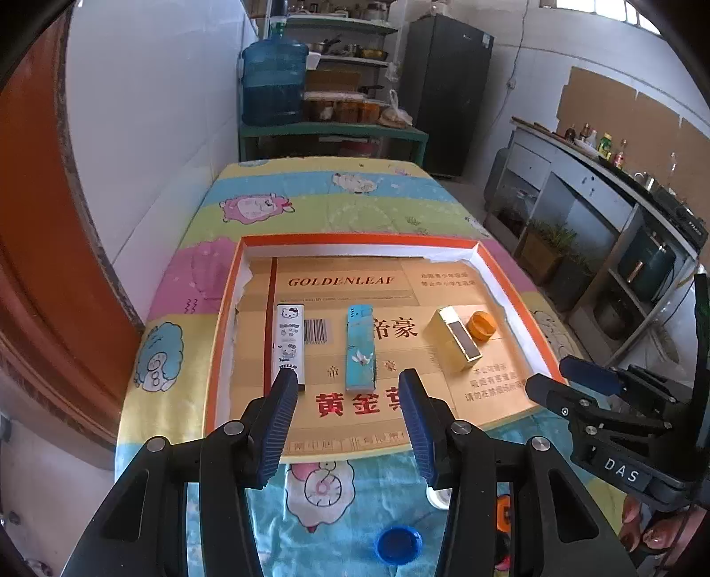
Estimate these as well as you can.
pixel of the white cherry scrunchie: not in this picture
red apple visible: N
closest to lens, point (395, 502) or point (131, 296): point (395, 502)
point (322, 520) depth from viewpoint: 0.137 m
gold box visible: Y
